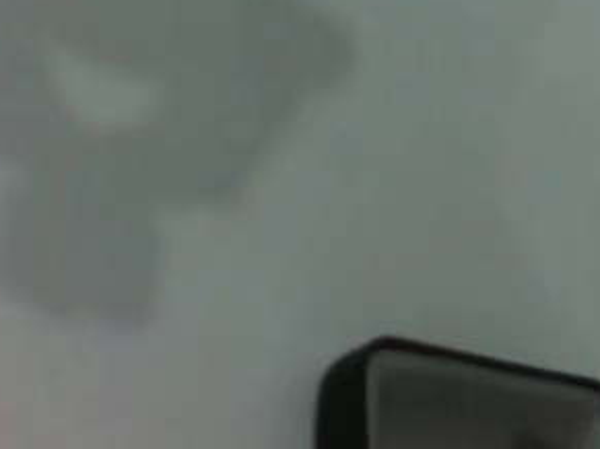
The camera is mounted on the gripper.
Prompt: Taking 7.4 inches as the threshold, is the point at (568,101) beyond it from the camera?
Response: yes

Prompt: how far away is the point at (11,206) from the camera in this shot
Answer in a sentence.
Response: It's roughly 8.3 inches from the lens.

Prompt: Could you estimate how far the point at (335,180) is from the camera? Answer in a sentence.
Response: Its depth is about 9.8 inches.

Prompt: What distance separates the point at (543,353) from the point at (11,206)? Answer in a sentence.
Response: They're about 4.4 inches apart.

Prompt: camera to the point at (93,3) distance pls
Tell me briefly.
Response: Close to 9.2 inches.

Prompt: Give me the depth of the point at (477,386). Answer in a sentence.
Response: It's 9.0 inches away.

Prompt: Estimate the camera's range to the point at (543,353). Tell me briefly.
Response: Looks like 10.2 inches.

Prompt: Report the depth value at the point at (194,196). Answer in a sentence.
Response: I'd estimate 9.0 inches.

